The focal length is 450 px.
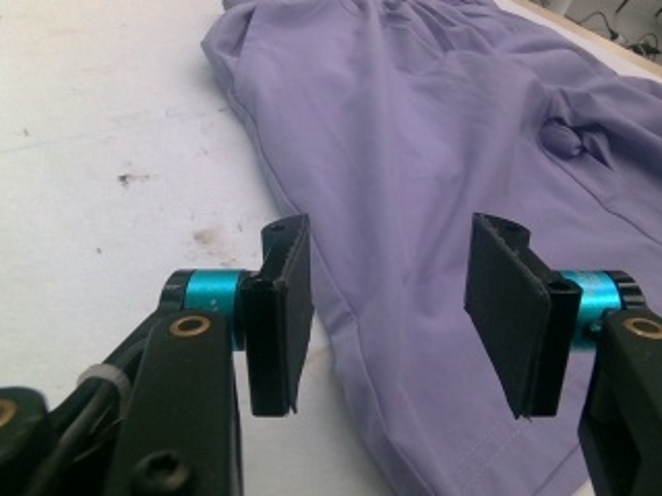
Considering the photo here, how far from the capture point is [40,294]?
16.3 centimetres

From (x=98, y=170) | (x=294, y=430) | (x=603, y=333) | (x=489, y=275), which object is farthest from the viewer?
(x=98, y=170)

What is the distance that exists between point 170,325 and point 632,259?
0.777 ft

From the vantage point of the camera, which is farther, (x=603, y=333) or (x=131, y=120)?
(x=131, y=120)

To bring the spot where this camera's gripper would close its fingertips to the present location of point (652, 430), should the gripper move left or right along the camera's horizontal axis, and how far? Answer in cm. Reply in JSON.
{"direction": "right", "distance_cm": 2.5}

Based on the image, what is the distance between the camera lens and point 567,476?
0.478ft

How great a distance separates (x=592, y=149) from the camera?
0.281 metres

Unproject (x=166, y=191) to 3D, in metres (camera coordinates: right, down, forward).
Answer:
(-0.074, -0.026, 0.207)

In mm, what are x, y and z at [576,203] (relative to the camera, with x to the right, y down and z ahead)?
(140, -25, 249)

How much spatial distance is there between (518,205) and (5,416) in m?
0.235

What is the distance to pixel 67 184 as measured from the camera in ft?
0.658

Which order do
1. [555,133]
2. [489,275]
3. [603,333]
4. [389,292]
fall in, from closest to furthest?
[603,333]
[489,275]
[389,292]
[555,133]

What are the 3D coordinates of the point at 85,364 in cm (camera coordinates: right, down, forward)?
(-7.9, 3.8, 14.8)

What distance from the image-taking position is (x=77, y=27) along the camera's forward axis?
0.978ft

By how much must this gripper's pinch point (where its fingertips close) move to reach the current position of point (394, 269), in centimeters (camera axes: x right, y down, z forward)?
(1.0, 0.1, 6.4)

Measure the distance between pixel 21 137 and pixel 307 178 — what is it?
0.136 meters

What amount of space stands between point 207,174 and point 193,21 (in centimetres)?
17.7

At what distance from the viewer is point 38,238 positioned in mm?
178

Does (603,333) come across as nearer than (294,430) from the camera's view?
Yes

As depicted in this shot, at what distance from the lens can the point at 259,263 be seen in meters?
0.187

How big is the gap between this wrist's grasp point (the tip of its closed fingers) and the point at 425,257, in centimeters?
8.6

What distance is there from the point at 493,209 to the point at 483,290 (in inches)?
5.64

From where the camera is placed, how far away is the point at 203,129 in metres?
0.244

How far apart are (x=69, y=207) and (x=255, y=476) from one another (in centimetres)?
13.4

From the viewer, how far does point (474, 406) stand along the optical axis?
15.8 cm

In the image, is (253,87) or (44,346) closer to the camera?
(44,346)

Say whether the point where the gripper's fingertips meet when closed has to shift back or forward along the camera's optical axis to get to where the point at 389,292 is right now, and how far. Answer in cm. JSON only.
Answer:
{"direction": "forward", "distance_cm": 5.7}
